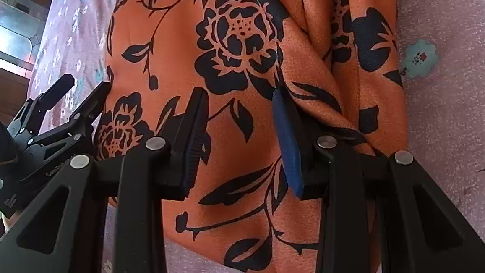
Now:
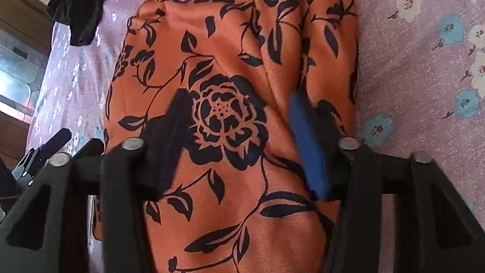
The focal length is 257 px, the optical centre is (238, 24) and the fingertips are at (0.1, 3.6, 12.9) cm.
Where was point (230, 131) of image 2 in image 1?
[254, 53]
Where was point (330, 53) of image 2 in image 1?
out of view
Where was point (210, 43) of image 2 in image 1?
out of view
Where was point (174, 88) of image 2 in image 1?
[185, 8]
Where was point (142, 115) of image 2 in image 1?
[147, 42]
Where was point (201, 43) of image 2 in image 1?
out of view
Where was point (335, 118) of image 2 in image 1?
[386, 29]
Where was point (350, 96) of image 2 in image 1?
[397, 9]
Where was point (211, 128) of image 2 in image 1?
[230, 50]
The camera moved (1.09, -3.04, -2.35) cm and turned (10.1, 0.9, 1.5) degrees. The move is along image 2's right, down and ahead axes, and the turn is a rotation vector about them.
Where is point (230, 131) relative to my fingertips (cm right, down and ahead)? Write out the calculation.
Same point in image 1: (254, 53)
Lens distortion: too large to triangulate
Depth ≈ 14.7 cm
Right of the camera ≈ -0.5 cm
Down from the camera ≈ 6.5 cm
From the fingertips = (right, down, depth) − fingertips = (-0.5, 6.5, 14.7) − (0.1, 3.6, 12.9) = (-0.6, 2.9, 1.8) cm
Between the fingers? no
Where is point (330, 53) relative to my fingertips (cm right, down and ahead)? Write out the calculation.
Same point in image 1: out of view, so can't triangulate
Depth ≈ 13.7 cm
Right of the camera ≈ 5.2 cm
Down from the camera ≈ 1.6 cm
From the fingertips = (right, down, depth) − fingertips = (5.2, 1.6, 13.7) − (0.1, 3.6, 12.9) = (5.1, -2.0, 0.8) cm
Between the fingers? no
